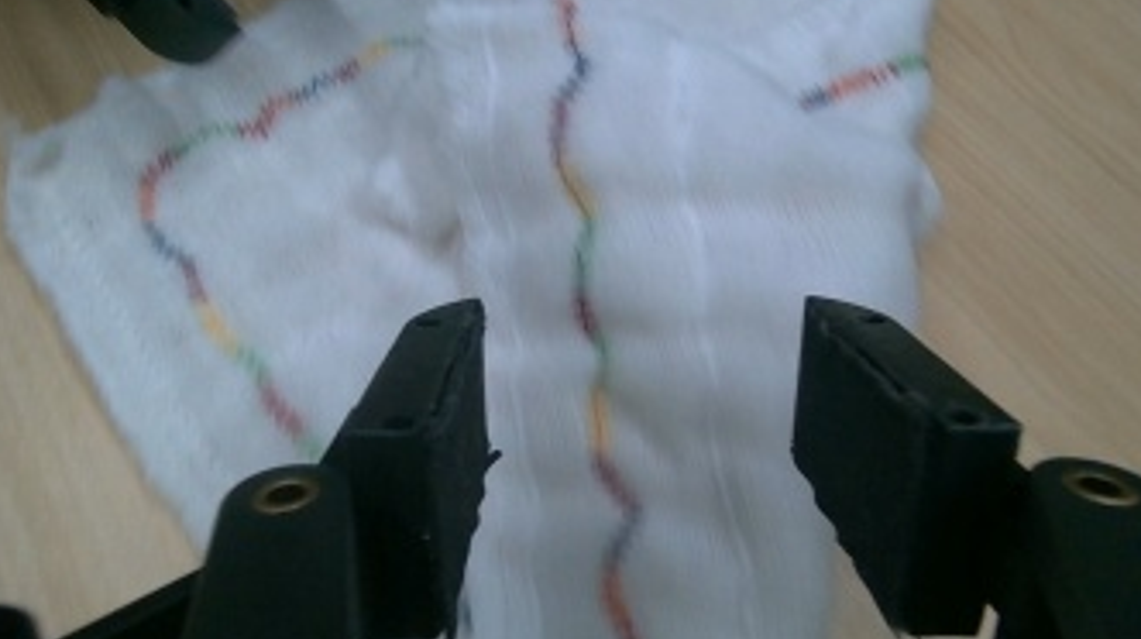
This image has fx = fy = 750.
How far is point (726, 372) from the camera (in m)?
0.17
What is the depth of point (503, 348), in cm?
16.3
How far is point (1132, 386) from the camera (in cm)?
18.3
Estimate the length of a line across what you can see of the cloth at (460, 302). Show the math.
Real span ≈ 19.8 cm
Endpoints: (53, 302), (915, 302)
Apparent span = 915 − 53 = 862 px
